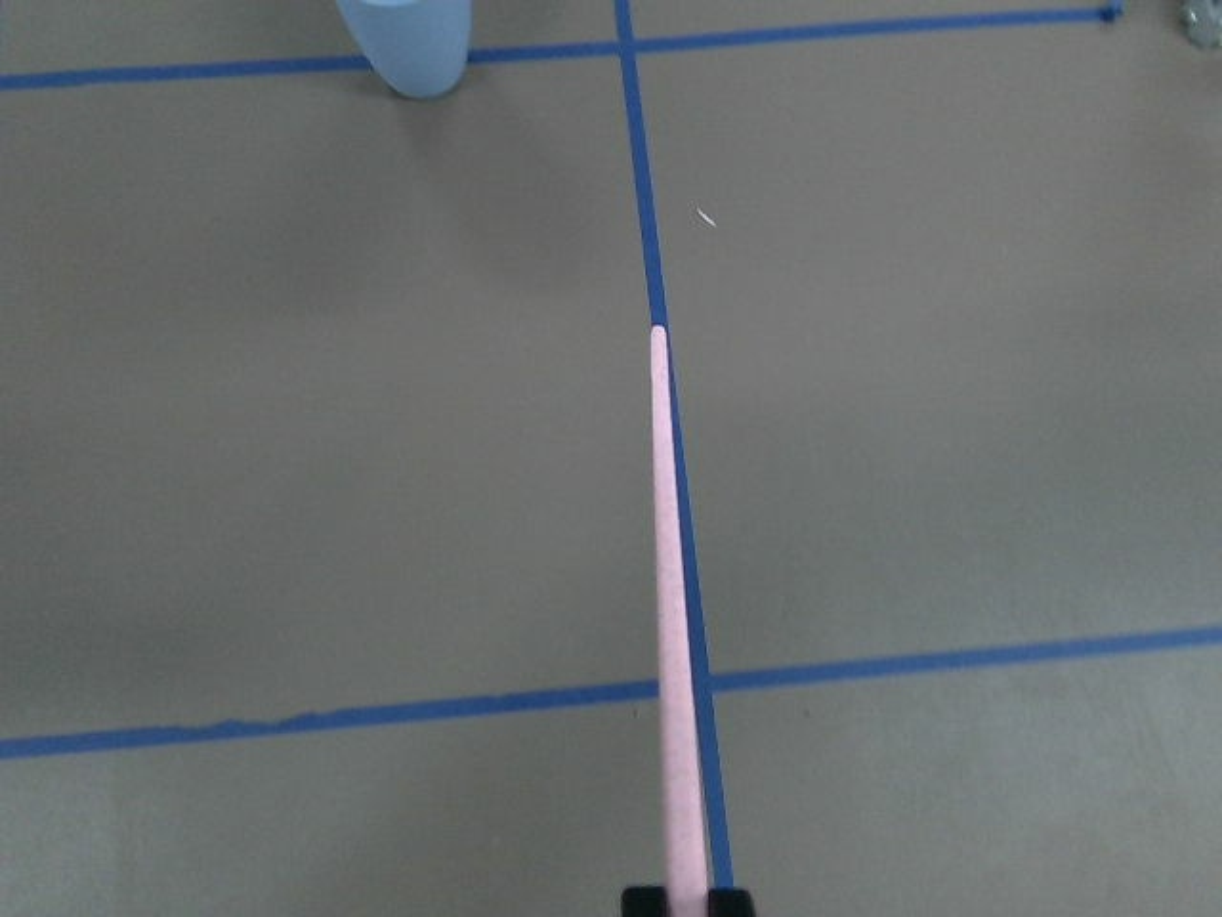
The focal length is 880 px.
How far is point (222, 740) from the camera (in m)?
0.472
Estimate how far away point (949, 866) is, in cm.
47.7
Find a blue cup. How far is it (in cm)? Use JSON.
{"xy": [413, 39], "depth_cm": 47.7}
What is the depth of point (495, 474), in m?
0.507
